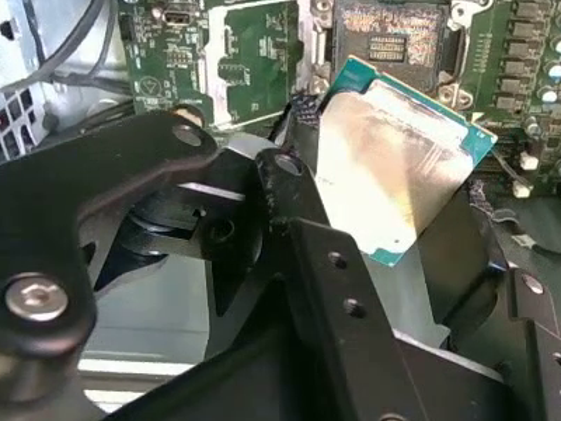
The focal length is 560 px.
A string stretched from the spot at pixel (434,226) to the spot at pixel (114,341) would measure 0.16 m.
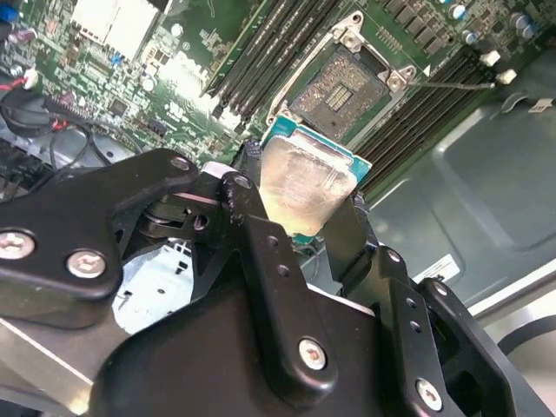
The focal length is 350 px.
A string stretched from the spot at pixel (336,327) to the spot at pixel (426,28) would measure 0.23 m.
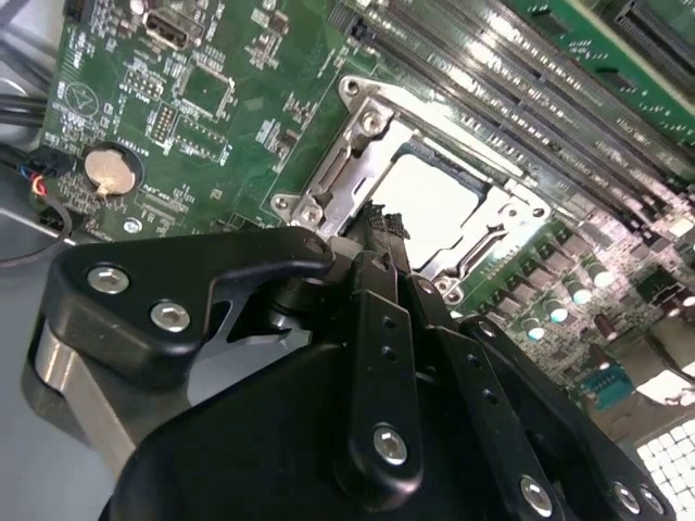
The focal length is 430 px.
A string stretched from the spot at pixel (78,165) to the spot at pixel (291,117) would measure 0.09 m.
